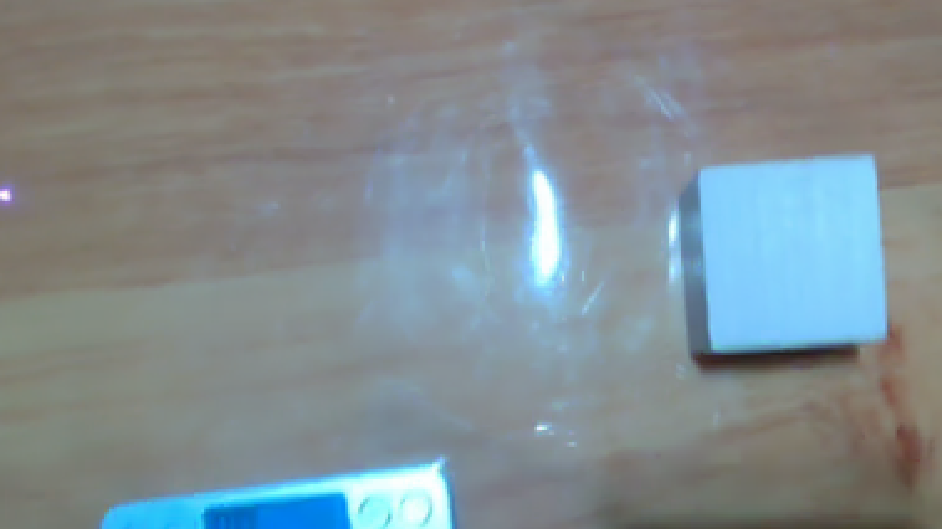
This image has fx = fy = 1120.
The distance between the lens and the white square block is 0.307m.
